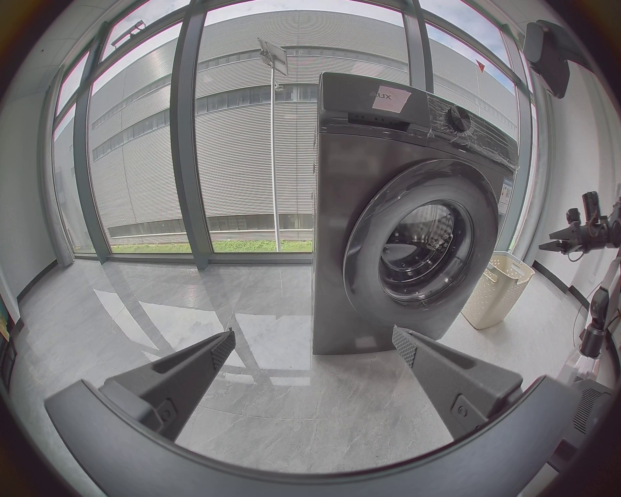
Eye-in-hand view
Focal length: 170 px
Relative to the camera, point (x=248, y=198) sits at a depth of 105.2cm.
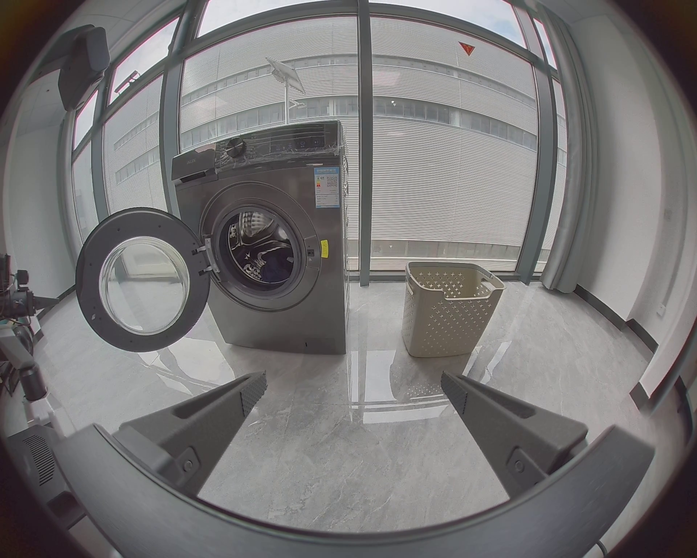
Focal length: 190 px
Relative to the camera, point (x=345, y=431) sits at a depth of 49.1cm.
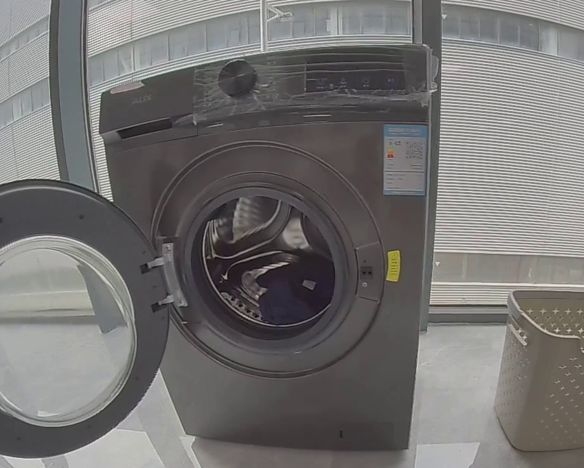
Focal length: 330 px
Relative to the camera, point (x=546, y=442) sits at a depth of 51.7cm.
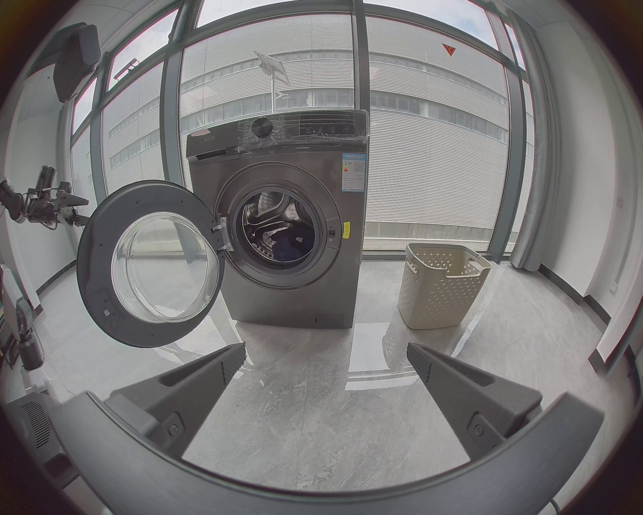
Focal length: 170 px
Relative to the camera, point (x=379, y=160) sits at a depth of 106.3cm.
